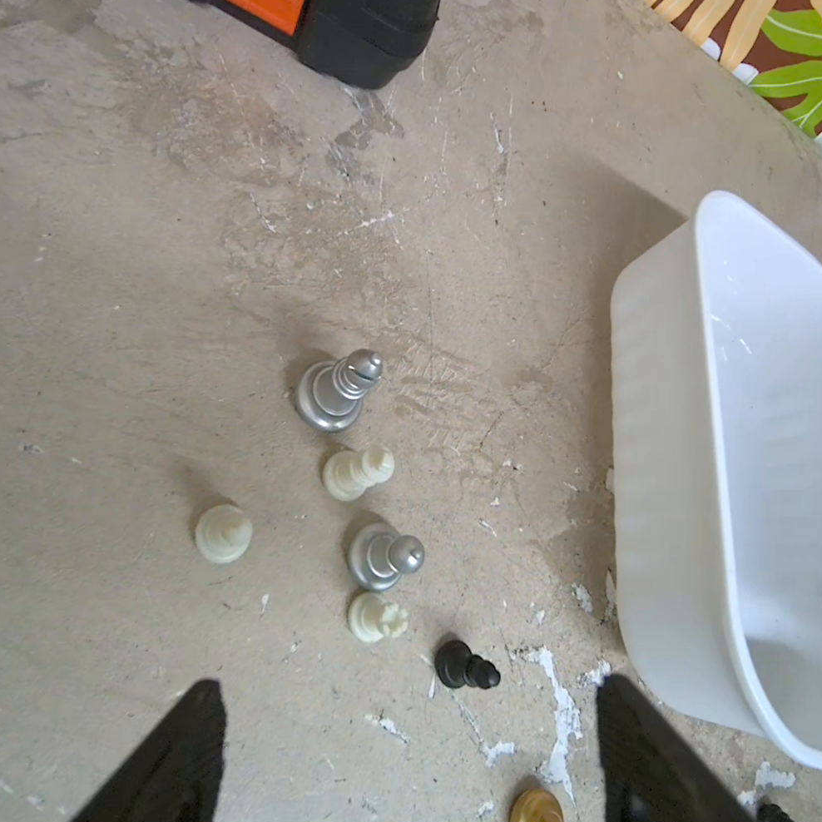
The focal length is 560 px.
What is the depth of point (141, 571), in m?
0.196
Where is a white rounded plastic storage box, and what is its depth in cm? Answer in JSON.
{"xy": [760, 503], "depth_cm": 33.8}
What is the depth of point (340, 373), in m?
0.226
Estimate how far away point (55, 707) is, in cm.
17.6
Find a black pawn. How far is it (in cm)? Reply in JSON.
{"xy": [460, 666], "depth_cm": 23.0}
